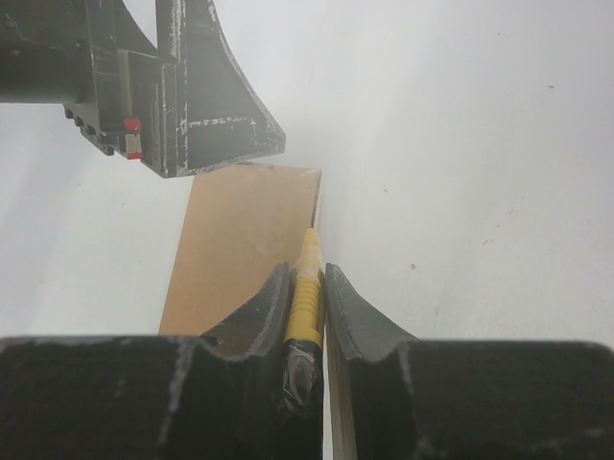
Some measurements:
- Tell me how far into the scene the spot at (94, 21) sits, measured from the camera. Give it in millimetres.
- 151 mm
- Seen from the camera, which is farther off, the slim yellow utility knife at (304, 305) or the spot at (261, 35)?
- the spot at (261, 35)
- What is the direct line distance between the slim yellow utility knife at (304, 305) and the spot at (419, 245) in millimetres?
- 192 mm
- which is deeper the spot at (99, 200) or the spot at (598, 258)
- the spot at (99, 200)
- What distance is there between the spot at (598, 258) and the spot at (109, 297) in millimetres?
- 384 mm
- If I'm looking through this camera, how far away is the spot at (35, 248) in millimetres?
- 339 mm
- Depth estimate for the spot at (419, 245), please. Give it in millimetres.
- 289 mm
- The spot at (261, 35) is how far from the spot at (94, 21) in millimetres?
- 233 mm
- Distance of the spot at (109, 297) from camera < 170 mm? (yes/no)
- no
